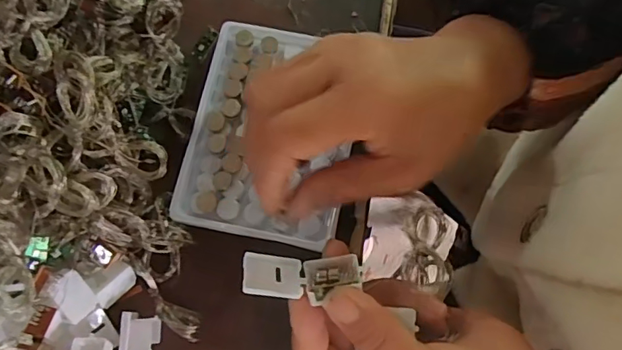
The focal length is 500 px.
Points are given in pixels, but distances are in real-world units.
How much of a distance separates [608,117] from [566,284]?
7.9 centimetres

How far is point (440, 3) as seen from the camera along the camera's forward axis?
3.095 ft

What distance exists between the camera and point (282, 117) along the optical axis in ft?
0.68

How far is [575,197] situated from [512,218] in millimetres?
82

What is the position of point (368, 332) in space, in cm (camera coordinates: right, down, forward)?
(2.5, 6.9, 21.9)

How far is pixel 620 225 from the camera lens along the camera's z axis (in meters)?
0.21

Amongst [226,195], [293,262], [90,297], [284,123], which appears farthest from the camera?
[226,195]

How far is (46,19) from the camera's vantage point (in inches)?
9.95

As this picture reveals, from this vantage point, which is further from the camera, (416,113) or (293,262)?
(293,262)

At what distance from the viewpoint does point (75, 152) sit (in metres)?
0.25

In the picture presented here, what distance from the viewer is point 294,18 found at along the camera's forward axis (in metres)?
0.34

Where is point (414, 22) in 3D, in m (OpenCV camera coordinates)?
(0.200, -0.296, 0.979)

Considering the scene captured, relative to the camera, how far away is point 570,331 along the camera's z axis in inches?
9.18

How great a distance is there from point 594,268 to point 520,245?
0.07 metres

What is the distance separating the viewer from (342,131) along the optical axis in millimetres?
203

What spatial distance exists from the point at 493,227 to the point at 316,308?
168mm

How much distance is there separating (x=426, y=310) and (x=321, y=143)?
9.9cm

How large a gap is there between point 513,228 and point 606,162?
0.10m

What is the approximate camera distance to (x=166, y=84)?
0.31 m

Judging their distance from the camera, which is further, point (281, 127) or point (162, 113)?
point (162, 113)

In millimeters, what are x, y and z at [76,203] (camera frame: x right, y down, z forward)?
(-118, 14, 250)

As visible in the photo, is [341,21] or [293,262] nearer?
[293,262]

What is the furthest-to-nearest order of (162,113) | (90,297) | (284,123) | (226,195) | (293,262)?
(162,113)
(226,195)
(90,297)
(293,262)
(284,123)
